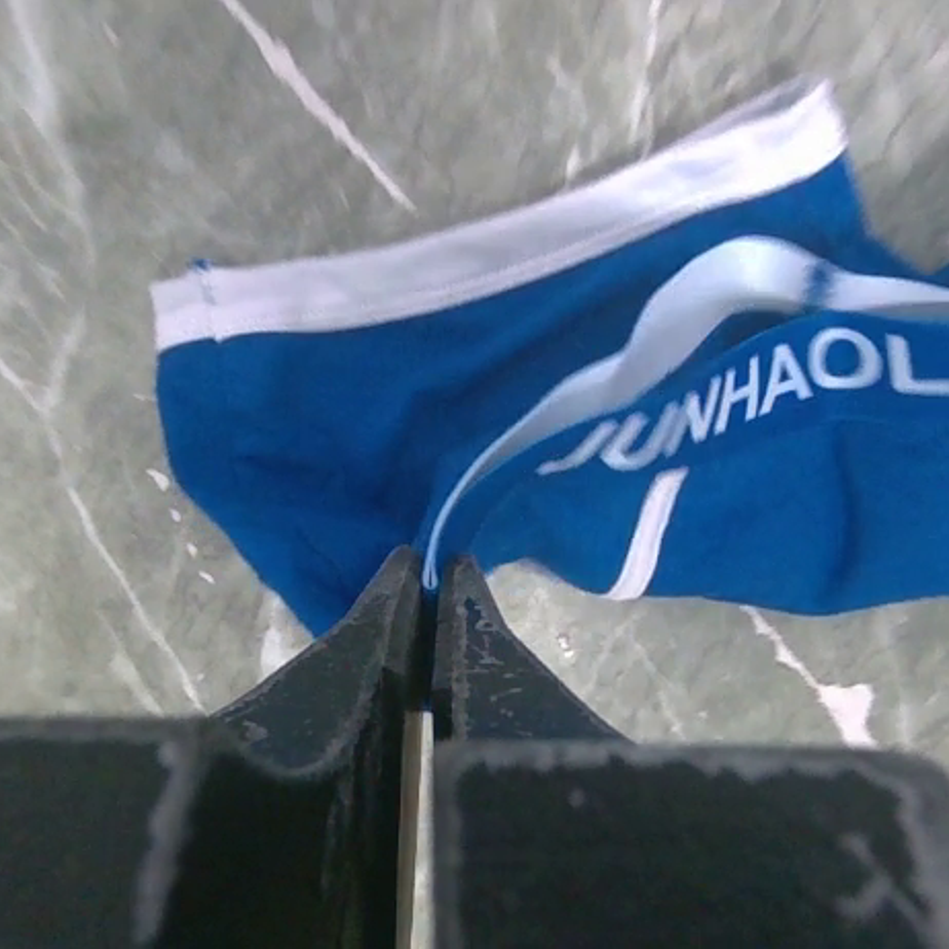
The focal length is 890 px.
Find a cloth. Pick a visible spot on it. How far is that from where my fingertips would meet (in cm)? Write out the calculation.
Where the fingertips would meet: pixel (437, 565), depth: about 14.9 cm
Cloth: pixel (637, 385), depth: about 22.3 cm
Forward = object depth - fingertip depth = 22.3 - 14.9 = 7.4 cm
Right of the fingertips: about 4.7 cm
Down from the fingertips: about -3.7 cm
Straight-line distance = sqrt(forward^2 + right^2 + down^2) = sqrt(7.4^2 + 4.7^2 + (-3.7)^2) = 9.5 cm
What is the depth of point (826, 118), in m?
0.237
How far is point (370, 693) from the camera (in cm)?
8.5
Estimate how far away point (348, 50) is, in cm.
22.9
